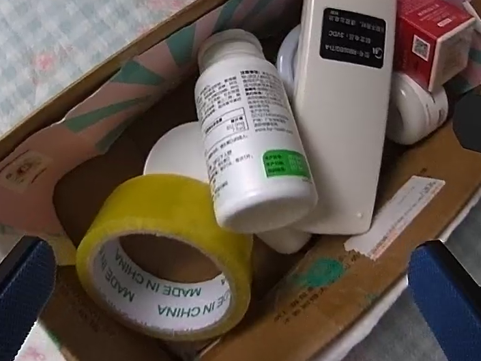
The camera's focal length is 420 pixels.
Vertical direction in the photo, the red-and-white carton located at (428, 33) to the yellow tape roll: down.
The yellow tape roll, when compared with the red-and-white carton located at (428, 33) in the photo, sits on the left.
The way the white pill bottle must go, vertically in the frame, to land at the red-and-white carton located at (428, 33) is up.
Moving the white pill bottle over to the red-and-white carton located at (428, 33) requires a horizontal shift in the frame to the right.
